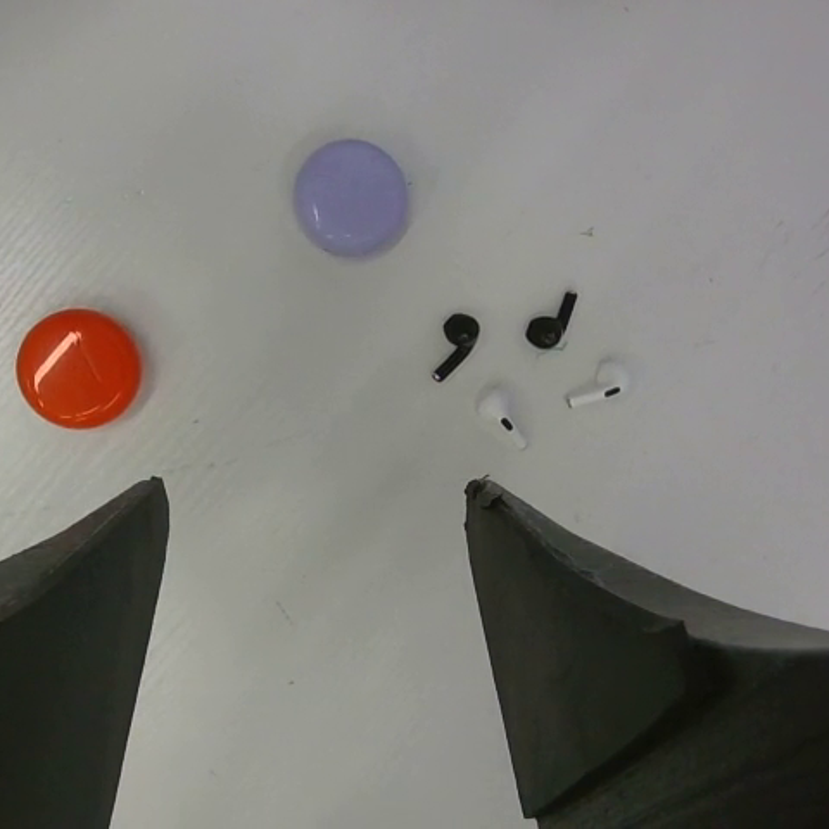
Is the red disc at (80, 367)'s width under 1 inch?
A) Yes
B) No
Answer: B
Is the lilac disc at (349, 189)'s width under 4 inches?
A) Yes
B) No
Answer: A
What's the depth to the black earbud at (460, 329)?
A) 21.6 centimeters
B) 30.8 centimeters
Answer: B
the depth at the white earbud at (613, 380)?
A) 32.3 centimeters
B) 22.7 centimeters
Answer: A
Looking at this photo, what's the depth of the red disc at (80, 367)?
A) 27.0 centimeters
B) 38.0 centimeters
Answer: A
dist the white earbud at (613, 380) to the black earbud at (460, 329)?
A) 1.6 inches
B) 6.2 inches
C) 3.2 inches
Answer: C
